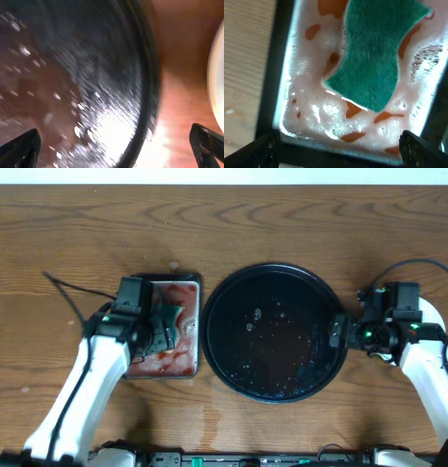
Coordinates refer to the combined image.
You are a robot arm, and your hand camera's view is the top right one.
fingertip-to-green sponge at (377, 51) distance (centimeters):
8.9
